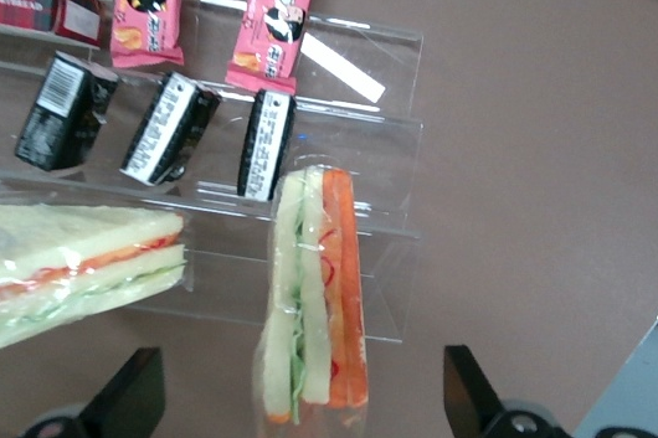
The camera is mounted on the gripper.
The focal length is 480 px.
the sandwich located at (315, 298) approach-axis distance ahead of gripper = 98 millimetres.
